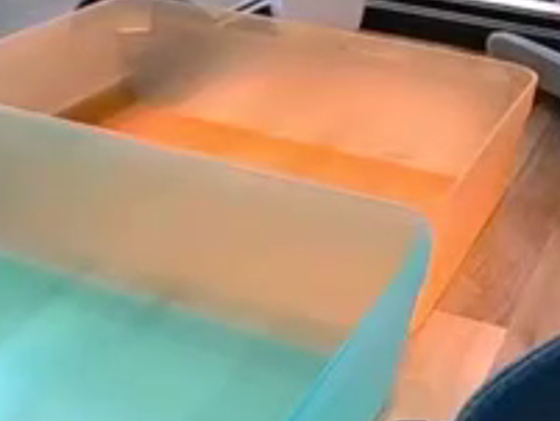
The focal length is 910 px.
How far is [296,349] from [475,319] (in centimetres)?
8.2

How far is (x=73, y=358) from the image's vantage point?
13.84 inches

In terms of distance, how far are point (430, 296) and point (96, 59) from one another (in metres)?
0.266

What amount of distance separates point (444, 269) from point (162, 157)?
131 mm

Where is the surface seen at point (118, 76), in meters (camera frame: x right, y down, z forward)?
(-0.096, -0.079, 0.571)

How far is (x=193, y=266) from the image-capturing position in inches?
14.91

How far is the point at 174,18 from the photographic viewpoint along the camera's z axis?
56.7cm

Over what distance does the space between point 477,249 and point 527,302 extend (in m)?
0.050

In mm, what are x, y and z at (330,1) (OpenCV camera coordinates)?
(39, -151, 684)

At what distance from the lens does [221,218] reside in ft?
1.193

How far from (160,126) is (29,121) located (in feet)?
0.569

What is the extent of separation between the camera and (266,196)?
350 millimetres

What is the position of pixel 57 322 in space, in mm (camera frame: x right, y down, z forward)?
(-90, 46, 374)

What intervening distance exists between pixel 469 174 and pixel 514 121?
7.5cm

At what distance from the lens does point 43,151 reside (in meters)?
0.394

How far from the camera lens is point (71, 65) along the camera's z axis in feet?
1.732

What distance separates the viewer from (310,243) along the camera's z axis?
0.349m

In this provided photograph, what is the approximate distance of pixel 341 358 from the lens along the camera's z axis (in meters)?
0.250
